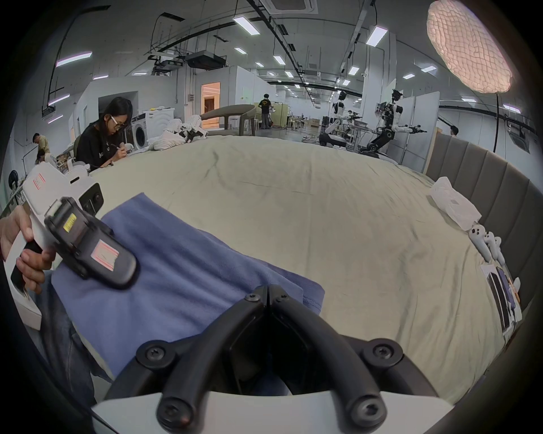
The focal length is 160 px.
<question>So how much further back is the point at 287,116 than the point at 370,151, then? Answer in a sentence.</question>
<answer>That's about 400.0 cm.</answer>
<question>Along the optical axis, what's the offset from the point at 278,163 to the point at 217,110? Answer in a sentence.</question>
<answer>It's 106.3 cm farther away.</answer>
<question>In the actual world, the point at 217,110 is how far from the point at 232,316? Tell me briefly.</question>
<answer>About 204.8 cm apart.</answer>
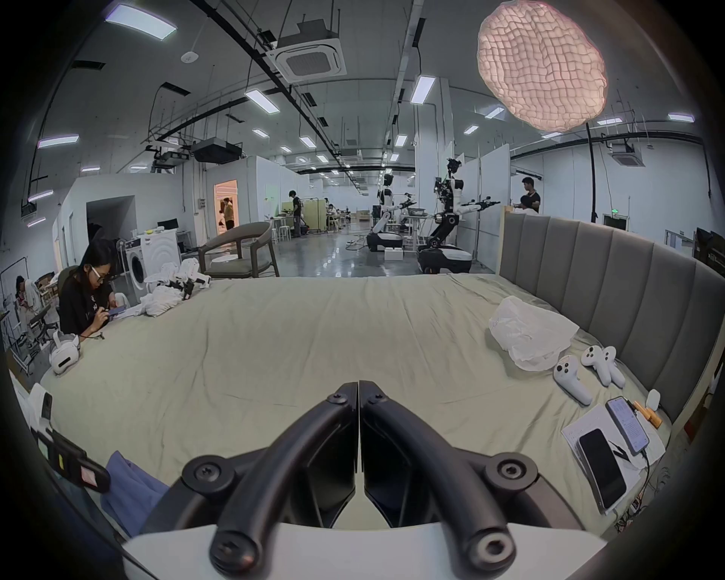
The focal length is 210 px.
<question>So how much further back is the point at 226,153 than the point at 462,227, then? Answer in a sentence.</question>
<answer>That's about 127.7 cm.</answer>
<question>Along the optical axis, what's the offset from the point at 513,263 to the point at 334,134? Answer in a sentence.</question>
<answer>It's 570.7 cm farther away.</answer>
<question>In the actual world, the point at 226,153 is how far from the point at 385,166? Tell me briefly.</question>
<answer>About 543.0 cm apart.</answer>
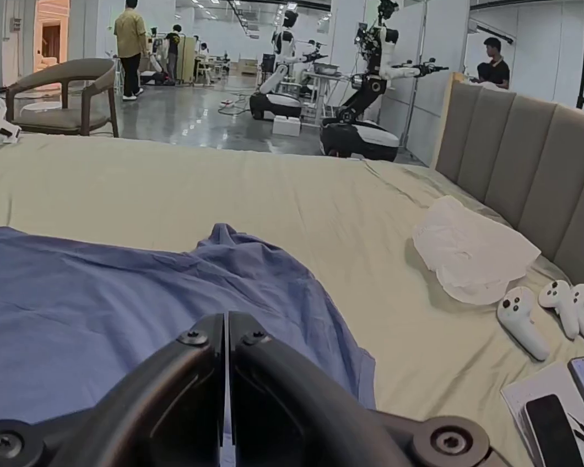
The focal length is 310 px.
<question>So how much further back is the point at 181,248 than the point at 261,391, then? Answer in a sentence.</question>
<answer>That's about 40.5 cm.</answer>
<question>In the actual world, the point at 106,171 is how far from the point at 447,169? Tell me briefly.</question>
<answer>About 110.9 cm apart.</answer>
